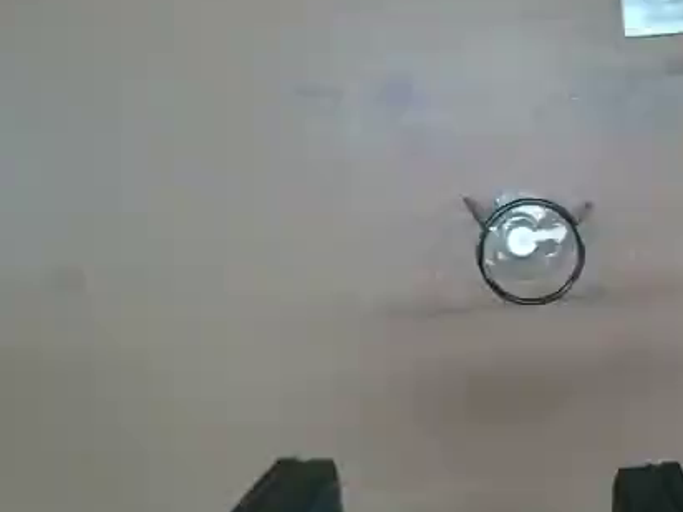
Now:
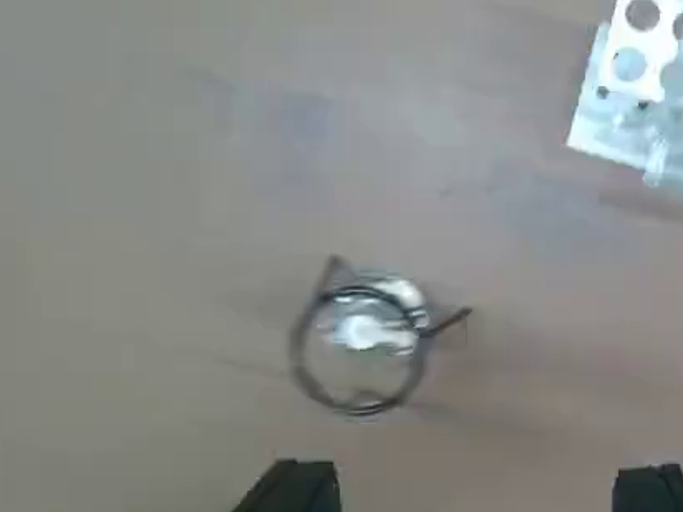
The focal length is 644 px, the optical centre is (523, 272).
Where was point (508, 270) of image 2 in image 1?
[611, 160]
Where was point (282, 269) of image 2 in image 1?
[428, 223]
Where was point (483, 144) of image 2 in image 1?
[554, 61]
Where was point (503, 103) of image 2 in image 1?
[559, 20]
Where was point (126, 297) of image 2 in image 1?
[317, 289]
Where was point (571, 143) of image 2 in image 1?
[628, 32]
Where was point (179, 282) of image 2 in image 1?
[353, 263]
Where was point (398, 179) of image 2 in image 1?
[495, 116]
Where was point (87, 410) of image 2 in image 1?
[319, 386]
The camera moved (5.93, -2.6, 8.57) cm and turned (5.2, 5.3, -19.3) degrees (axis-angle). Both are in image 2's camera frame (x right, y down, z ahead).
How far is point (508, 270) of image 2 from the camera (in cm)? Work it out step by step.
Match in image 1: (611, 160)
Lens distortion: small
Without the rotation = (611, 160) rotated by (-5.2, -5.3, 19.3) degrees = (573, 244)
Disparity in x = 573 − 508 = 65 px
Pixels from centre = 573 − 523 = 50 px
Depth = (focal length × move right − pixels from centre × move ahead) ÷ disparity = (644 × 5.93 − 50 × 8.57) ÷ 65 = (3818.92 − 428.5) ÷ 65 = 3390.42 ÷ 65 = 52.2 cm
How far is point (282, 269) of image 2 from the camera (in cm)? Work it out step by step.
Match in image 1: (428, 223)
Lens distortion: small
Without the rotation = (428, 223) rotated by (-5.2, -5.3, 19.3) degrees = (380, 241)
Disparity in x = 380 − 282 = 98 px
Pixels from centre = 380 − 523 = -143 px
Depth = (focal length × move right − pixels from centre × move ahead) ÷ disparity = (644 × 5.93 − (-143) × 8.57) ÷ 98 = (3818.92 − (-1225.51)) ÷ 98 = 5044.43 ÷ 98 = 51.5 cm
